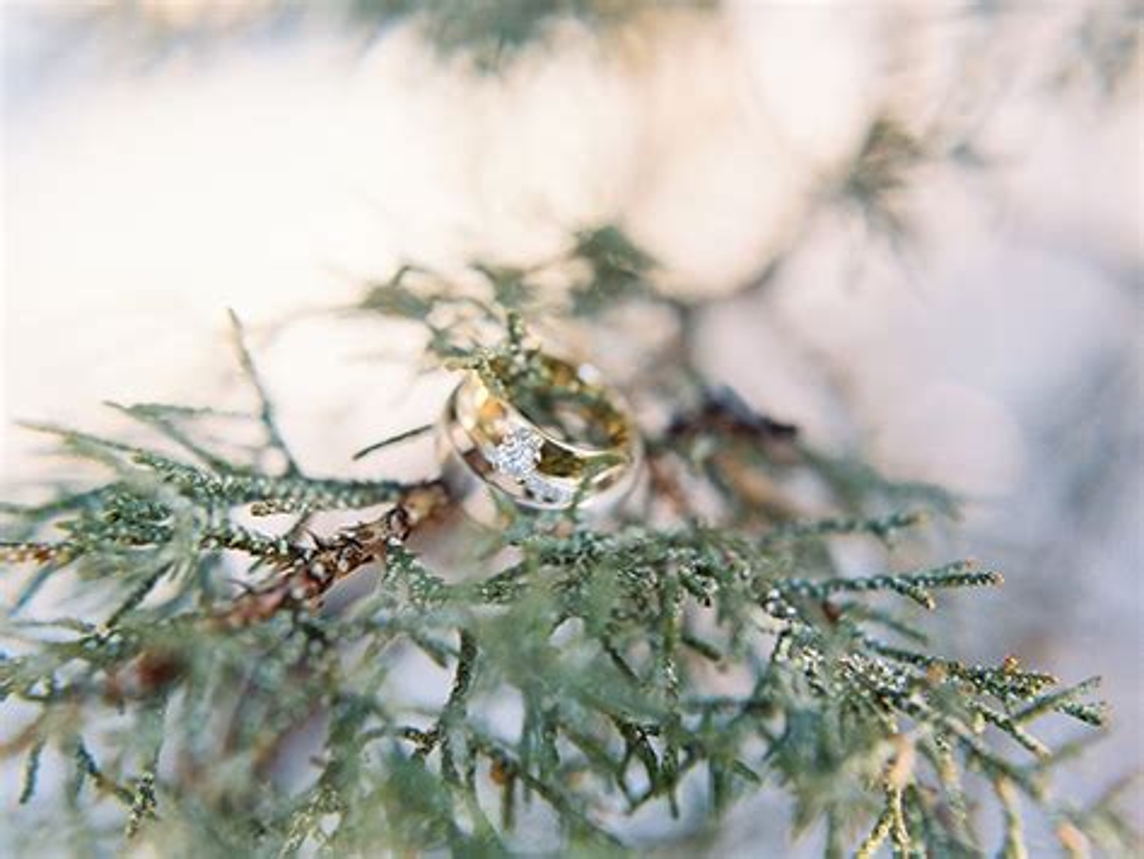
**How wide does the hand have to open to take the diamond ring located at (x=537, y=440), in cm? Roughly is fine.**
2 centimetres

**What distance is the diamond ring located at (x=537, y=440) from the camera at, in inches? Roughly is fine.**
7 inches

